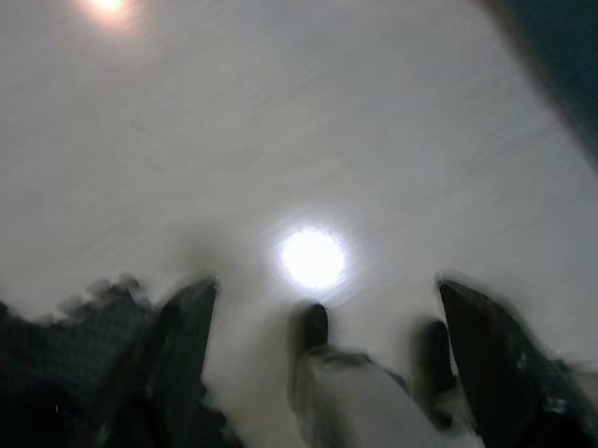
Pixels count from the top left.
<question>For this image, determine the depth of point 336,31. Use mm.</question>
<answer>roughly 874 mm</answer>
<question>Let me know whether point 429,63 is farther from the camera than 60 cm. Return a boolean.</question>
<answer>true</answer>
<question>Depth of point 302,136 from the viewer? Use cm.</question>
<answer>roughly 81.9 cm</answer>
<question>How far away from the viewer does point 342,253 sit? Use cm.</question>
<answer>roughly 72.9 cm</answer>
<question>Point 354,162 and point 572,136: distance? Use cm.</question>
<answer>roughly 51.7 cm</answer>
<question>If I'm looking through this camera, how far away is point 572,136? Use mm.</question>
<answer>roughly 869 mm</answer>
